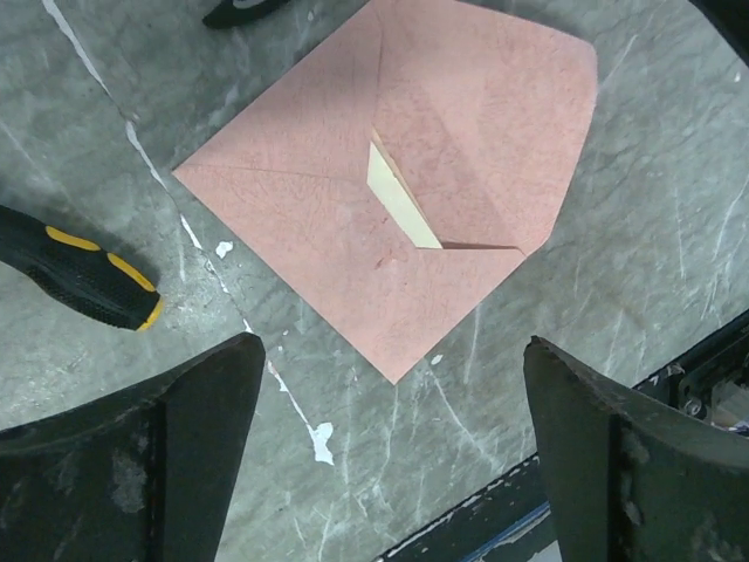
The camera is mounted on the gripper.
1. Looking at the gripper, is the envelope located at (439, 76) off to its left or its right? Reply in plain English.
The lateral correction needed for the envelope is to the right.
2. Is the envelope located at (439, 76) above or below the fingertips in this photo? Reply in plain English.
The envelope located at (439, 76) appears above the fingertips in the photo.
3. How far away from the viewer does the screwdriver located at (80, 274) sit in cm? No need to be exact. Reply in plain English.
The screwdriver sits 19 centimetres from the camera.
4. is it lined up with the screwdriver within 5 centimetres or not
No.
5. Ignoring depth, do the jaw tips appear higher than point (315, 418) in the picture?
Yes.
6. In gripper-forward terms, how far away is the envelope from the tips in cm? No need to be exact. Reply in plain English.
Measured along the approach axis, the fingertips are short of the envelope by 14 centimetres.
